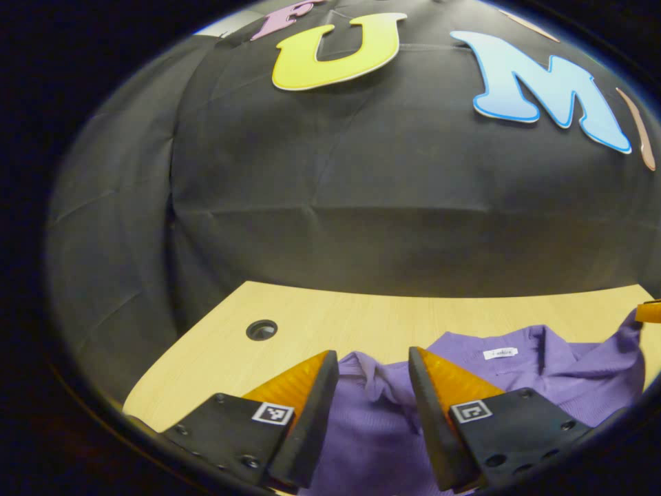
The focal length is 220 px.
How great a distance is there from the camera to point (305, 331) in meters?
0.347

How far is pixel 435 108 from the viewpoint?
0.253 m

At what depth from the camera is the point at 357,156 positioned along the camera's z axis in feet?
1.160

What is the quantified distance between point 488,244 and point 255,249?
51.3cm

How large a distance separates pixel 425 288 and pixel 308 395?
1.200 feet

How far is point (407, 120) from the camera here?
0.286 metres

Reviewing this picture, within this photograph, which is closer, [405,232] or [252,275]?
[405,232]

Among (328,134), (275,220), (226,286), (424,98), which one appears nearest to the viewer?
(424,98)

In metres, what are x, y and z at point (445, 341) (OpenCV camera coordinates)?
(0.171, 0.166, 0.278)

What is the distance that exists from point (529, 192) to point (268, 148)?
508mm

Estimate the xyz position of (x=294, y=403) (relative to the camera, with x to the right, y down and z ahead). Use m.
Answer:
(-0.021, 0.080, 0.077)

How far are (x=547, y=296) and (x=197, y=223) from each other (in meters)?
0.970

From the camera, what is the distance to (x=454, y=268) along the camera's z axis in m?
0.350

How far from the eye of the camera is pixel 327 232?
1.399ft

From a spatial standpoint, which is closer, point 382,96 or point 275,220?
point 382,96

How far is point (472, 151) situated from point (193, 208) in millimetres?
734

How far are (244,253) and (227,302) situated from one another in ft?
0.556

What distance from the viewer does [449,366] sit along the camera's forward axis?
0.098 m

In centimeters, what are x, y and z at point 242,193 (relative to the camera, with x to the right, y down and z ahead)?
(-21.8, -14.7, 48.8)

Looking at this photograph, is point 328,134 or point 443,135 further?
point 328,134

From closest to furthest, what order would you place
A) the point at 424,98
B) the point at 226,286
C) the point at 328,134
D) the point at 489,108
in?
the point at 489,108
the point at 424,98
the point at 328,134
the point at 226,286

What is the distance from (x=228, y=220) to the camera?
1.774 ft

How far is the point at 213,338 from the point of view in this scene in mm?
322
